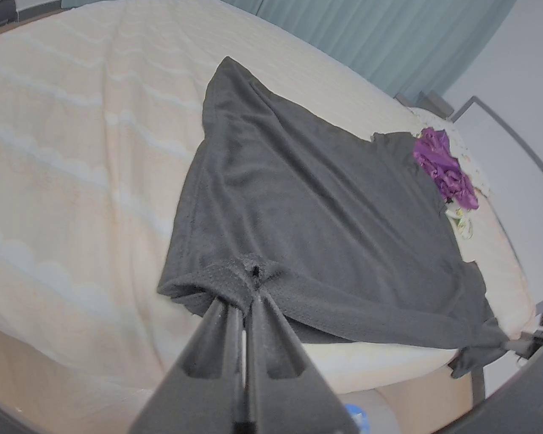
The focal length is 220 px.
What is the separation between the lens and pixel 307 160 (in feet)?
0.872

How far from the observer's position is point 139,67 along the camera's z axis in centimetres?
21.6

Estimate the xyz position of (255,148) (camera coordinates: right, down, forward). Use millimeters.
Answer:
(-18, -77, 241)

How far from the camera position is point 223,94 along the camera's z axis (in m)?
0.263

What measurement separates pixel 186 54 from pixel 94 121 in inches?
9.48

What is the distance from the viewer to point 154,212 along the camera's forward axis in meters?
0.148

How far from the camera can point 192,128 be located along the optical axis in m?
0.212

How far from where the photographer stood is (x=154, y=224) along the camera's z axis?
0.474 feet

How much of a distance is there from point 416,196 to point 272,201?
0.361 m

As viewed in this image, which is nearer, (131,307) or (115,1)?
(131,307)

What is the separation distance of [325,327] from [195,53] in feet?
1.449

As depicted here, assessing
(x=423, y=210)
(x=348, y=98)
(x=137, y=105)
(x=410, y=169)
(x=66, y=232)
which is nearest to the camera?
(x=66, y=232)

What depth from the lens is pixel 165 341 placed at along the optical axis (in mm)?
117

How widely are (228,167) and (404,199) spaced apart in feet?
1.081

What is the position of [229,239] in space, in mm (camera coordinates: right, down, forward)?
(-32, 18, 167)

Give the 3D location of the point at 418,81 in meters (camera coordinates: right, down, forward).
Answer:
(1.318, -1.095, 1.504)

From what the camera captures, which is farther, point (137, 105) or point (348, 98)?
point (348, 98)

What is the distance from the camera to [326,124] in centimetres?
37.3

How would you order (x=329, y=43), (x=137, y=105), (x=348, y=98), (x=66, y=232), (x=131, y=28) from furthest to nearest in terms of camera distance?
(x=329, y=43) → (x=348, y=98) → (x=131, y=28) → (x=137, y=105) → (x=66, y=232)

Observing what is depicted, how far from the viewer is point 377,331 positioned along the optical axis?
201 millimetres

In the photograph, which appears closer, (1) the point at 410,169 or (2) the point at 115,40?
(2) the point at 115,40

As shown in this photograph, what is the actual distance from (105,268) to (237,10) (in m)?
1.224

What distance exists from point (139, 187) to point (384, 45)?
1910mm
